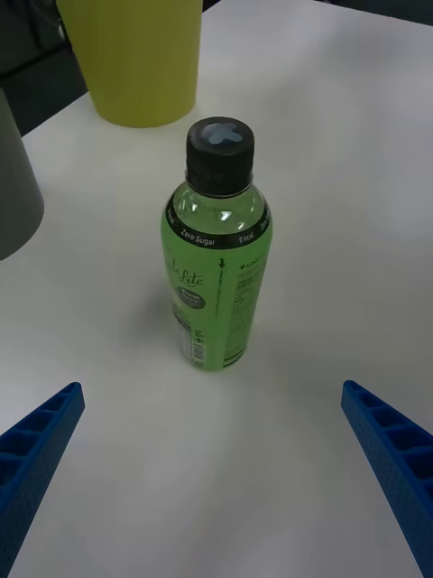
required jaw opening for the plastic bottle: 2.4 in
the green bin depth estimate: 16.9 in
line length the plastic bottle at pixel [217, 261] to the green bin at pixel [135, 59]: 14.9 in
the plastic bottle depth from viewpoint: 7.2 in
